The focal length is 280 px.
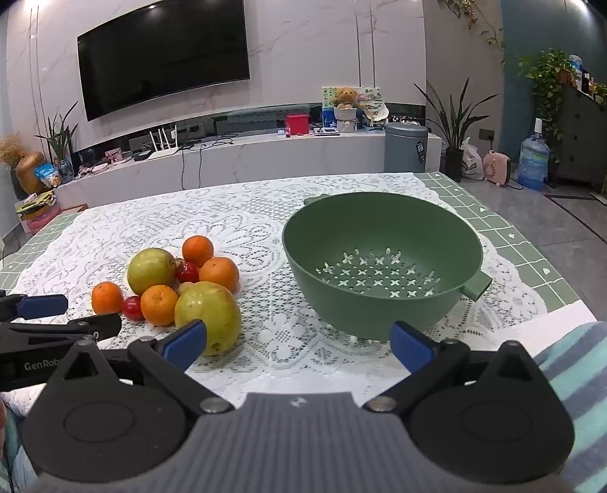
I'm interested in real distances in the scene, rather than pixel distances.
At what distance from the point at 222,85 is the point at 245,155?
0.543 metres

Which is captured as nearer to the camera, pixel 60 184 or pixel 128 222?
pixel 128 222

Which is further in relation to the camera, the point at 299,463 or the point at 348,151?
the point at 348,151

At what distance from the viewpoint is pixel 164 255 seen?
1.018ft

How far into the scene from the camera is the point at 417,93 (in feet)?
5.426

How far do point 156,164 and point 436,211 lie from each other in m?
1.732

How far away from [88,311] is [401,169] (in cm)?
156.2

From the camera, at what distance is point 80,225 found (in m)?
0.563

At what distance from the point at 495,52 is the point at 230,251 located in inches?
98.35

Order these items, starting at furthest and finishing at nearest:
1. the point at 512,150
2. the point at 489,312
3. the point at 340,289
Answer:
the point at 512,150 > the point at 489,312 > the point at 340,289

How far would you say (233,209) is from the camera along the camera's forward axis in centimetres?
53.5

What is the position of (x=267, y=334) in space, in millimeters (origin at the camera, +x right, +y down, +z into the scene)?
(-32, 79, 278)

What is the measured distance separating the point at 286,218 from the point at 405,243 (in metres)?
0.215

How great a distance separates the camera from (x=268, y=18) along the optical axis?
4.355ft

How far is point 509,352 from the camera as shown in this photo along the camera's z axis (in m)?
0.067

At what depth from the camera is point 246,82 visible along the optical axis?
5.156ft

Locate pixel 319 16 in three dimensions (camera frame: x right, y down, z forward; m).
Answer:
(0.131, -1.538, 1.340)

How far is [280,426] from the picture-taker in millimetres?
49

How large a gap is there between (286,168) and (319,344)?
5.028ft

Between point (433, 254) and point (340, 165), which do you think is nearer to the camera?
point (433, 254)

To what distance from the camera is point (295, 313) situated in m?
0.299

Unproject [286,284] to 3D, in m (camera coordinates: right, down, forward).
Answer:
(-0.015, 0.034, 0.340)

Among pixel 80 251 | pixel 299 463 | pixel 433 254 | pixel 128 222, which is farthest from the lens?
pixel 128 222
